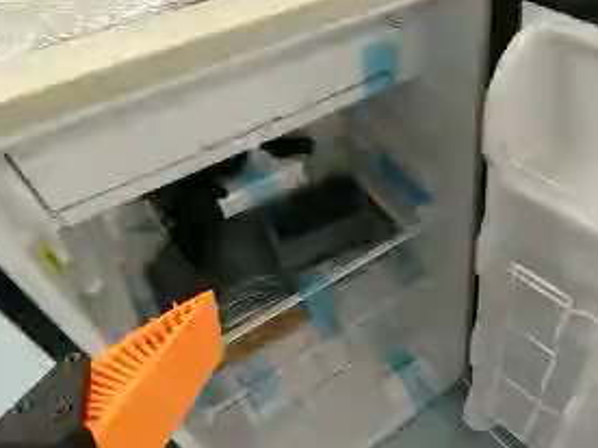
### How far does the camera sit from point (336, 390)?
91.5cm or so.

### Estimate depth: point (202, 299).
Estimated at 18.4cm.

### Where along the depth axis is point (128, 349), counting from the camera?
It's about 16.5cm away.

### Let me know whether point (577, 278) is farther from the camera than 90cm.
no

